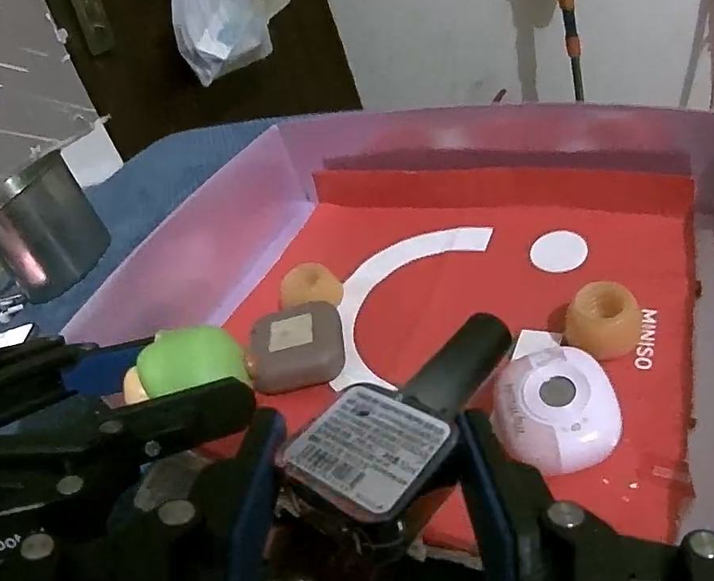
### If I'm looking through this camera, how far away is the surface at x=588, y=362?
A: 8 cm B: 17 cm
B

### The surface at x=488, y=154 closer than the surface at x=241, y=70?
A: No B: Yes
B

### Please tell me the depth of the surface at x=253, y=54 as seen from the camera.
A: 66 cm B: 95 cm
B

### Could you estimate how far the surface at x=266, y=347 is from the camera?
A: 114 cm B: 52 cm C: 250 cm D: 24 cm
D

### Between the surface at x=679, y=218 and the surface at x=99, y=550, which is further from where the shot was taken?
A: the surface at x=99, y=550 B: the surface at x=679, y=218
B

